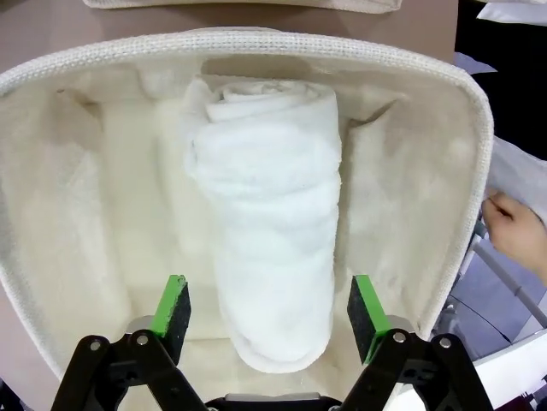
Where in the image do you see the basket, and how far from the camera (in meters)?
(78, 197), 0.173 meters

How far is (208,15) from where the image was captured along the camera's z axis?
16.9 centimetres

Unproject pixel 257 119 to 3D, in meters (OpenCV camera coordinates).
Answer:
(-0.007, -0.038, 0.126)

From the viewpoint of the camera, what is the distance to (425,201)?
0.166 m

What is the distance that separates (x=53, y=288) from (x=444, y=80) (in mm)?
212

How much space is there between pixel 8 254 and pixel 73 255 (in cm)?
6.7

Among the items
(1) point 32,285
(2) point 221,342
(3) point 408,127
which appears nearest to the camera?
(1) point 32,285

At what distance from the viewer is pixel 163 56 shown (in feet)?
0.254

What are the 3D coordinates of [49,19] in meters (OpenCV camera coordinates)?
(-0.159, -0.136, 0.144)

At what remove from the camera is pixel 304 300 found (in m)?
0.178

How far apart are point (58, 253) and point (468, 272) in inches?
76.85

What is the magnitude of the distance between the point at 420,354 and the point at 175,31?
0.723 ft

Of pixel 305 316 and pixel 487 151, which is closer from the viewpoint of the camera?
pixel 487 151

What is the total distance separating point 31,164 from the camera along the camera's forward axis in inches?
4.73

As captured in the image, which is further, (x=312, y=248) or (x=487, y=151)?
(x=312, y=248)

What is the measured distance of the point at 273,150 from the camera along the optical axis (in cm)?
12.9

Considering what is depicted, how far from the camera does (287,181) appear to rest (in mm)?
136

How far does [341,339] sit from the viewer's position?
267 millimetres
